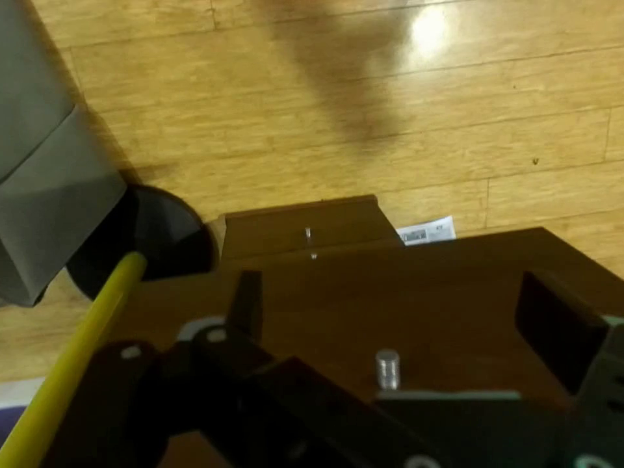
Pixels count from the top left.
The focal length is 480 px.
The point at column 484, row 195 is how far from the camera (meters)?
I'd say 1.232 meters.
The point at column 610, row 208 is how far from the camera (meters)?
I'd say 1.289 meters.
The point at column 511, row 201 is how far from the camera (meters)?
I'd say 1.246 meters.
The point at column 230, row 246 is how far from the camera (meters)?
I'd say 0.989 meters.
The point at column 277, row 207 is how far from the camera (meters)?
I'd say 1.178 meters.
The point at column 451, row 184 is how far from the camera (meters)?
I'd say 1.209 meters.
